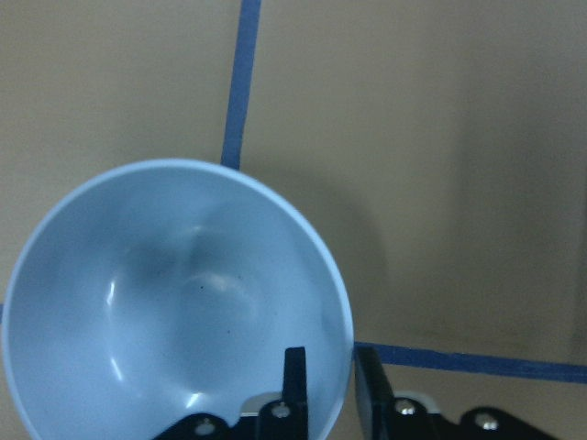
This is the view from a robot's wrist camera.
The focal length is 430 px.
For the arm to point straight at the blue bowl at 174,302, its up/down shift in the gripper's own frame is 1.4 cm up.
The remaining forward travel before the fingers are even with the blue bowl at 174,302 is 4.3 cm.
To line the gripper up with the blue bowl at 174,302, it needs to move 7.0 cm to the left.
